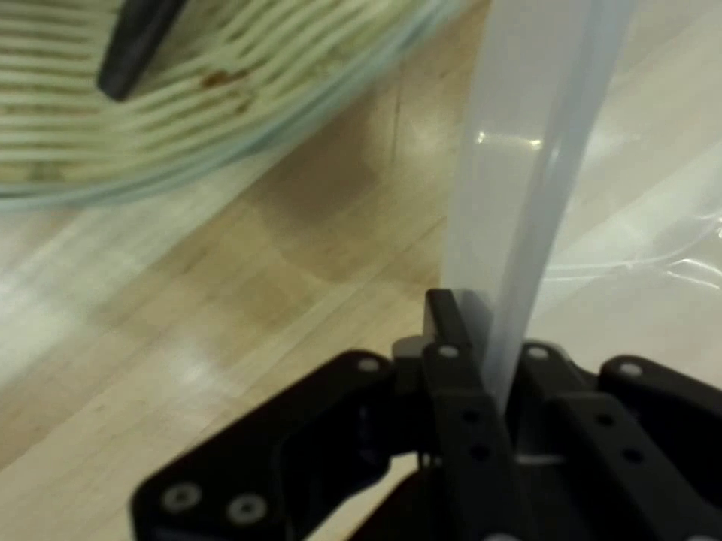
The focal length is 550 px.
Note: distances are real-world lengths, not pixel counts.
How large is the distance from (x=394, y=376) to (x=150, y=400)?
0.417 feet

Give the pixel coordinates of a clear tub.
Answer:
[514,203]

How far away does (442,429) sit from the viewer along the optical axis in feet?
0.30

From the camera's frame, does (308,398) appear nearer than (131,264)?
Yes

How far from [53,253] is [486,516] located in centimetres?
14.9

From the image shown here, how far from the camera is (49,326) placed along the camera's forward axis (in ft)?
0.59

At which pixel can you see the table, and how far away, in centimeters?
(183, 324), 19.3 centimeters

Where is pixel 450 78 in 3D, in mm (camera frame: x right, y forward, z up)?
(28, 171, 60)

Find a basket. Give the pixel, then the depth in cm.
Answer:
(25, 127), 11.2 cm

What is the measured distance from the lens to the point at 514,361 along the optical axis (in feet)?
0.41

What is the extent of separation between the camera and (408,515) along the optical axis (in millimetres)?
82

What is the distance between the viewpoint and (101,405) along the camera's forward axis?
0.20 metres

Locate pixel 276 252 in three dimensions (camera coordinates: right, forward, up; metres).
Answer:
(-0.029, 0.188, 0.006)

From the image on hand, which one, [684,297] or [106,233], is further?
[684,297]

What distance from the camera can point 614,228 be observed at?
228 mm

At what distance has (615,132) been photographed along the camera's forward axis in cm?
20.1

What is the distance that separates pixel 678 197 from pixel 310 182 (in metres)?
0.16

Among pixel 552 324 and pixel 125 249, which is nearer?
pixel 125 249

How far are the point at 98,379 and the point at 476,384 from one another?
145 mm

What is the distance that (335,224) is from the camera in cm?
18.8

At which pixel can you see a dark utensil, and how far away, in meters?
[140, 49], 0.111 meters
